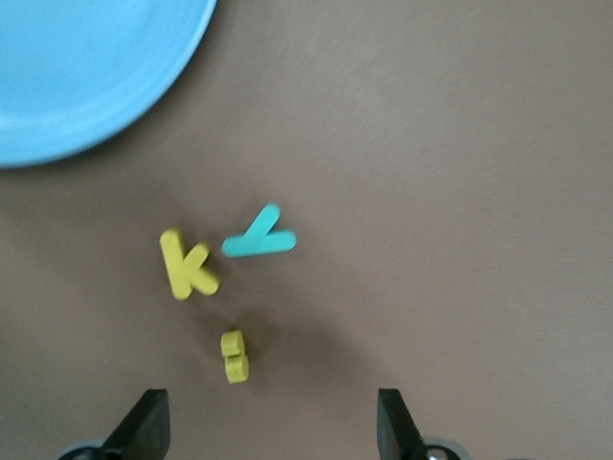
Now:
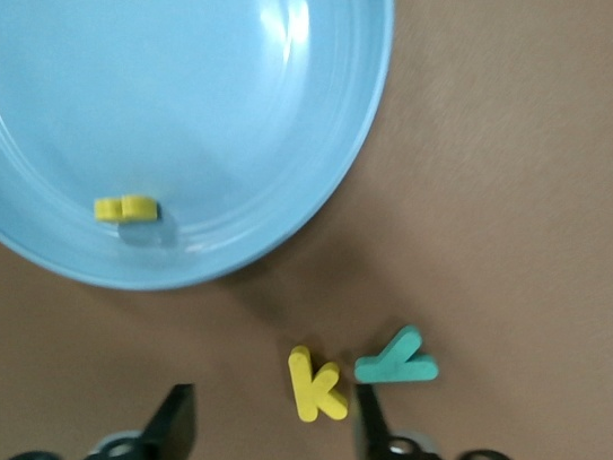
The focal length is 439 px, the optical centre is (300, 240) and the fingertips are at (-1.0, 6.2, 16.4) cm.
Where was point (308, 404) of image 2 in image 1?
[181, 281]
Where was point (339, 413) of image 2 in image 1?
[210, 288]
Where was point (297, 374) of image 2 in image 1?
[169, 253]
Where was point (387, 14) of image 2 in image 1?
out of view
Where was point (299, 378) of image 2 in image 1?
[171, 256]
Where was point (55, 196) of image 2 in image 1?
out of view
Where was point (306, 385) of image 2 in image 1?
[178, 263]
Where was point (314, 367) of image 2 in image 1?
[185, 248]
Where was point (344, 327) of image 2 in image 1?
[212, 209]
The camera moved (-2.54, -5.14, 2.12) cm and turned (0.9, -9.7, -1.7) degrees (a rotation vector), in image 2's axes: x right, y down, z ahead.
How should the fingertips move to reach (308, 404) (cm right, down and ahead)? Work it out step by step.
In image 1: (181, 281)
Lens distortion: small
With the camera's turn undone = (181, 281) rotated by (-0.9, 9.7, 1.7) degrees = (257, 284)
Parallax in y = 284 - 404 = -120 px
Pixels from centre = 284 - 240 = 44 px
Depth = (focal length * move down - pixels from centre * move ahead) / parallax = (439 * (-5.14) - 44 * 2.12) / (-120) = (-2256.46 - 93.28) / (-120) = -2349.74 / (-120) = 19.6 cm
Right of the camera = (x - centre x) * depth / focal length = (308 - 300) * 19.6 / 439 = 0.4 cm
Down from the camera = (y - centre y) * depth / focal length = (404 - 240) * 19.6 / 439 = 7.3 cm
From the fingertips = (right, down, depth) - fingertips = (0.4, 7.3, 19.6) - (-1.0, 6.2, 16.4) = (1.4, 1.1, 3.2) cm
Would the fingertips close on that exact spot? no
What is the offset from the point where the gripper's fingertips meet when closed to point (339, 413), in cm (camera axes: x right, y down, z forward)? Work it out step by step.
In image 1: (210, 288)
Lens distortion: small
With the camera's turn undone = (210, 288) rotated by (-0.9, 9.7, 1.7) degrees = (284, 292)
Parallax in y = 292 - 413 = -121 px
Pixels from centre = 292 - 240 = 52 px
Depth = (focal length * move down - pixels from centre * move ahead) / parallax = (439 * (-5.14) - 52 * 2.12) / (-121) = (-2256.46 - 110.24) / (-121) = -2366.7 / (-121) = 19.6 cm
Right of the camera = (x - centre x) * depth / focal length = (339 - 300) * 19.6 / 439 = 1.7 cm
Down from the camera = (y - centre y) * depth / focal length = (413 - 240) * 19.6 / 439 = 7.7 cm
From the fingertips = (right, down, depth) - fingertips = (1.7, 7.7, 19.6) - (-1.0, 6.2, 16.4) = (2.7, 1.5, 3.2) cm
Would the fingertips close on that exact spot? no
